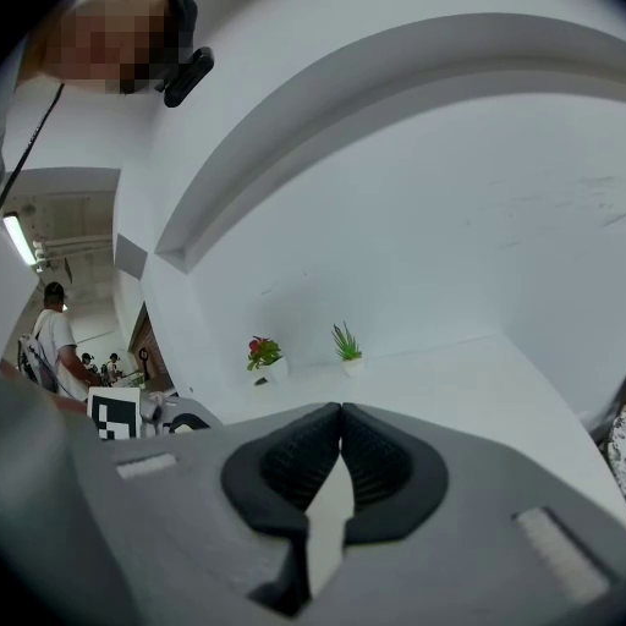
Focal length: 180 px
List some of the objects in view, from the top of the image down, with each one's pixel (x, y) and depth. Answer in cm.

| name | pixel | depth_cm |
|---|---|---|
| green potted plant | [347, 347] | 43.7 |
| green potted plant | [264, 356] | 53.7 |

